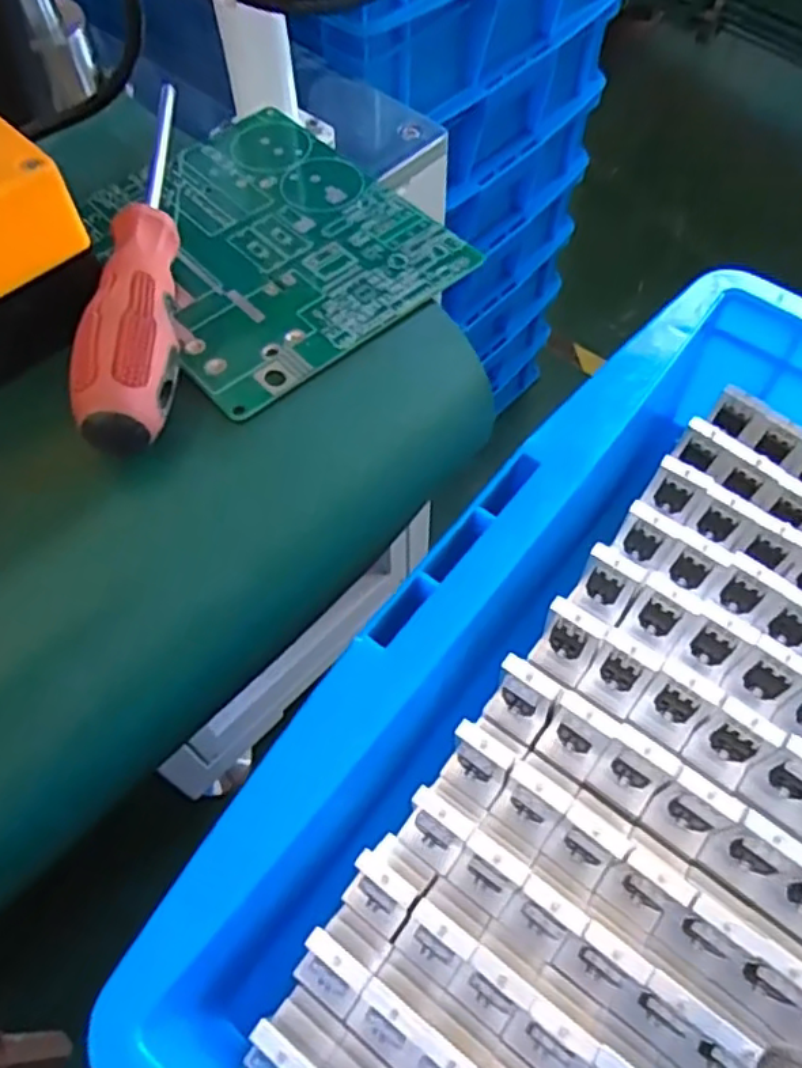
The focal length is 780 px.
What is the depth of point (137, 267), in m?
0.28
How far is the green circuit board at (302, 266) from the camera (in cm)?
32.1
